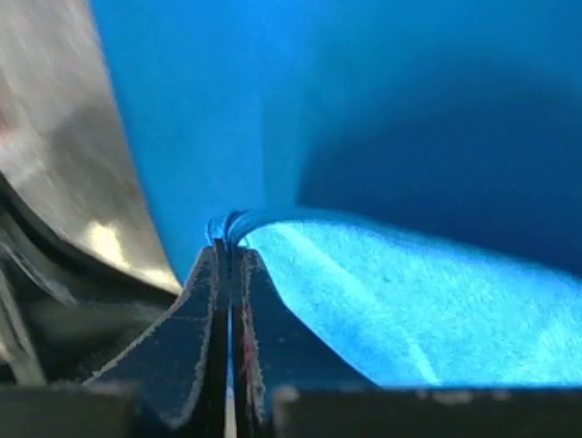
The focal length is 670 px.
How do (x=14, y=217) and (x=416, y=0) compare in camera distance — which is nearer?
(x=416, y=0)

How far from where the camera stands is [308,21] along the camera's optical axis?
0.156m

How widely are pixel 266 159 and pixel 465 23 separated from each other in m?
0.083

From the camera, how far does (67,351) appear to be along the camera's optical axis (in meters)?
0.265

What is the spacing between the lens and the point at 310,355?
89 millimetres

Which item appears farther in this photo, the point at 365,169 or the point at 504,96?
the point at 365,169

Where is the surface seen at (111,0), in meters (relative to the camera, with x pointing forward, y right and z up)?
(0.194, -0.054, 0.066)

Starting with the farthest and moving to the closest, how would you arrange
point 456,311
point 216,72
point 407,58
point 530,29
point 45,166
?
point 45,166 → point 216,72 → point 456,311 → point 407,58 → point 530,29

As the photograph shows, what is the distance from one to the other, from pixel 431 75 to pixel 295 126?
1.92 inches

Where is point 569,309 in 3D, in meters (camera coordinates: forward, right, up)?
(0.155, 0.062, -0.020)

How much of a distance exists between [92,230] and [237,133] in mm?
187

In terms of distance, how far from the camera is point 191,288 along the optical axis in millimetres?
116

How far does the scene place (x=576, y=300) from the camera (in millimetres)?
153

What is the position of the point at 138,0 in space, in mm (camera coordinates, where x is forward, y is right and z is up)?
(187, -44, 64)

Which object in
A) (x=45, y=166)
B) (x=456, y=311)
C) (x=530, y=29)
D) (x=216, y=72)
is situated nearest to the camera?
(x=530, y=29)

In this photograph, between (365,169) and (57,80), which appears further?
(57,80)

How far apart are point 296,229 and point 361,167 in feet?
0.082

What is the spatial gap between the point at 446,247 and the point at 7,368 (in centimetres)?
17.1

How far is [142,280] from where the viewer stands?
304 millimetres

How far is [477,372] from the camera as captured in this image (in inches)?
6.92

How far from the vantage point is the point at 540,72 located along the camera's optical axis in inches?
5.05

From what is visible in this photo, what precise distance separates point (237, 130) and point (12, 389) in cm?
17.0

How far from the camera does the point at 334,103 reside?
0.549 feet
